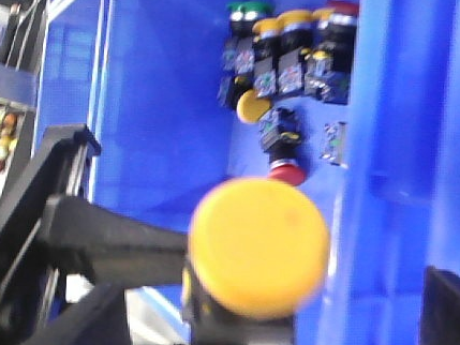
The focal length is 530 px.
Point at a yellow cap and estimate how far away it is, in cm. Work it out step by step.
Position in the image: (258, 236)
Endpoints: (189, 248), (328, 248)
Size in pixels = 328 - 189 = 139 px
Actual size: about 3.9 cm
Distance = focal length * actual size / size in pixels = 530 * 3.9 / 139 = 14.9 cm
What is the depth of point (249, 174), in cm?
59.7
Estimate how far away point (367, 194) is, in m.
0.22
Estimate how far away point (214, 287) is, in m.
0.14
